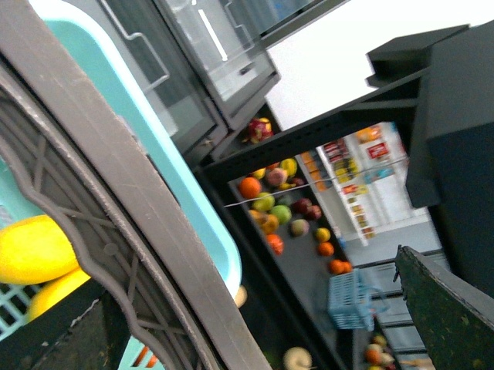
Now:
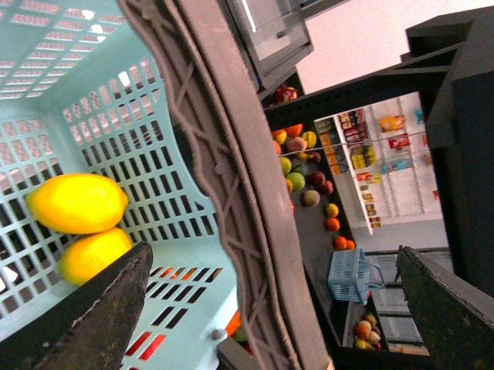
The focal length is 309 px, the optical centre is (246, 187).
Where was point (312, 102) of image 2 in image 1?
[284, 142]
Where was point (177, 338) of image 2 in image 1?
out of view
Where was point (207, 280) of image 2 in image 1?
out of view
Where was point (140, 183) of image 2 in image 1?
hidden
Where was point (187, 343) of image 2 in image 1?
out of view
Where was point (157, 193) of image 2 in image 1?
hidden
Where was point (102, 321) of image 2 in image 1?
on the gripper
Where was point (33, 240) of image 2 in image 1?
out of view
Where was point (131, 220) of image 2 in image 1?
hidden
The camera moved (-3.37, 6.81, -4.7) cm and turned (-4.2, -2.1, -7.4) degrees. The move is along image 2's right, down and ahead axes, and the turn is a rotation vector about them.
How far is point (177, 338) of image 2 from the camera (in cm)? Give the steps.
In image 1: out of view, so can't triangulate
Depth ~ 23.4 cm
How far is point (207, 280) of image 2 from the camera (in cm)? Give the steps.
In image 1: out of view, so can't triangulate
Depth ~ 29.1 cm
